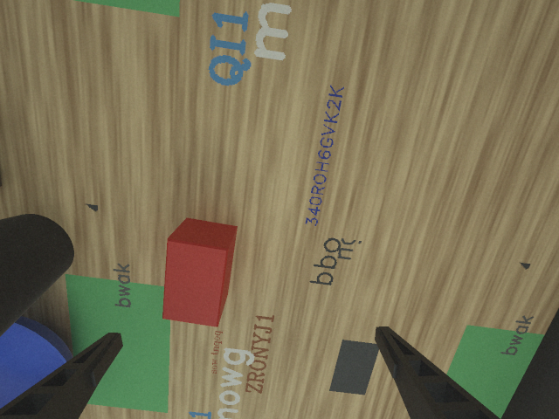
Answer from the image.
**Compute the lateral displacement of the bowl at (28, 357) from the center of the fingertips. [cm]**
That's 24.0 centimeters left.

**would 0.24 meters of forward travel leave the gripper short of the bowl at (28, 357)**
No

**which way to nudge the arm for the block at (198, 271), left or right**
I'm going with left.

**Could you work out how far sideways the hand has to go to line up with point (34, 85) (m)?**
About 0.169 meters left, I think.

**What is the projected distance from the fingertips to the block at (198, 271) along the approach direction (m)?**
0.094 meters.

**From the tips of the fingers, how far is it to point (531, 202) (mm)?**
262 millimeters in a straight line.

